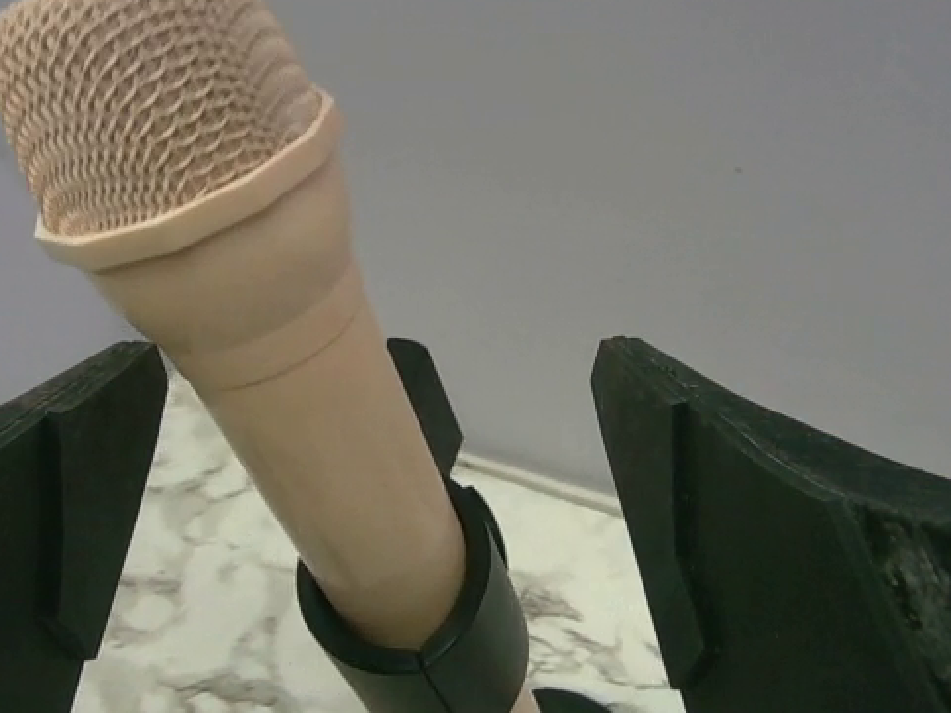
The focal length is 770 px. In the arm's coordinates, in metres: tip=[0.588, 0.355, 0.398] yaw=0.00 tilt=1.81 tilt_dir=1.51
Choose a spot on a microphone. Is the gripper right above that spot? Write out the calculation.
Microphone: at (268, 352)
Spot straight below the gripper: (376, 359)
Gap right in the picture ≈ -0.009 m
Gap up in the picture ≈ -0.021 m
Picture right, in the arm's axes = (cos(yaw), sin(yaw)) = (cos(0.00), sin(0.00)) = (1.000, 0.000)
Picture up, in the arm's axes = (-sin(yaw), cos(yaw)) = (0.000, 1.000)
Move = gap right × picture right + gap up × picture up = -0.009 × (1.000, 0.000) + (-0.021) × (0.000, 1.000) = (-0.009, -0.021) m
Target = tip + move = (0.588, 0.355) + (-0.009, -0.021) = (0.579, 0.334) m
Length of the move = √((-0.009)² + (-0.021)²) = 0.023 m
Lined up (within 0.02 m)? 0.023 ≥ 0.02, so no
